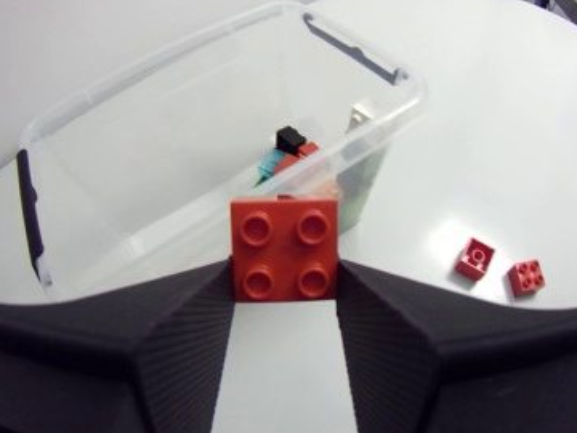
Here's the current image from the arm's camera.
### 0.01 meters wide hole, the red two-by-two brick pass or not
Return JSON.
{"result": false}

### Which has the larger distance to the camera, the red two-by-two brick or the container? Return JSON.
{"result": "container"}

